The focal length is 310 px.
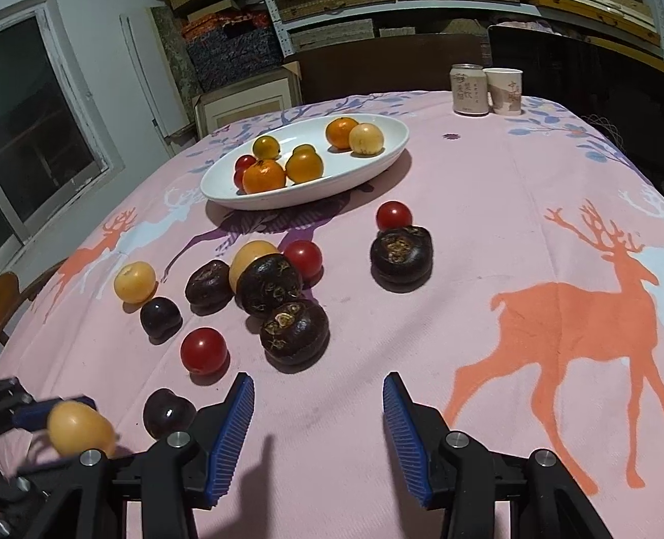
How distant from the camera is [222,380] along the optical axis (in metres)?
0.175

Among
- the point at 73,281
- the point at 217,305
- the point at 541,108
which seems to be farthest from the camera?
the point at 541,108

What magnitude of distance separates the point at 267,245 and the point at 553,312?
0.648ft

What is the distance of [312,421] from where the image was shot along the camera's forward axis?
14.4 centimetres

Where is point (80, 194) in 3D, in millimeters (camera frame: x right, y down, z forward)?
(-1146, -383, 1072)

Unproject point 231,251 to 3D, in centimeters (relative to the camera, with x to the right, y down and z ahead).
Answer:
(-9.3, -1.8, 28.1)

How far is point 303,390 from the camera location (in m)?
0.160

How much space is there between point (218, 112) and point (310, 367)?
1.685 m

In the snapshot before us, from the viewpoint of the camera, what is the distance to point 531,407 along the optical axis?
4.72 inches

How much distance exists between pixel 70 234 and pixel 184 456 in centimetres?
147.7

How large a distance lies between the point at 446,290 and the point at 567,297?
0.279 ft

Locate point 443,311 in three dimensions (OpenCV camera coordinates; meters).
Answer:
(0.067, 0.024, 0.177)

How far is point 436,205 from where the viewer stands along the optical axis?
26.4 centimetres

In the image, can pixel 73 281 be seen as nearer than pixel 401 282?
No

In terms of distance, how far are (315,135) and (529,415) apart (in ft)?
1.455

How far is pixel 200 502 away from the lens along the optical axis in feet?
0.177

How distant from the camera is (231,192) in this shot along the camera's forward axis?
36.1cm

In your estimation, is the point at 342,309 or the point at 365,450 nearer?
the point at 365,450

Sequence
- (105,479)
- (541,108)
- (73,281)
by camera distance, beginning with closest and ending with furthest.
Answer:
(105,479)
(73,281)
(541,108)

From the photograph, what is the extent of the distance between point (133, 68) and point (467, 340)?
1812 millimetres

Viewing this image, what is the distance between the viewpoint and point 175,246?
0.316 meters

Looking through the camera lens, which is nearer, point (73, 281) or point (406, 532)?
point (406, 532)

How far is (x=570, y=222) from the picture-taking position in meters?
0.209
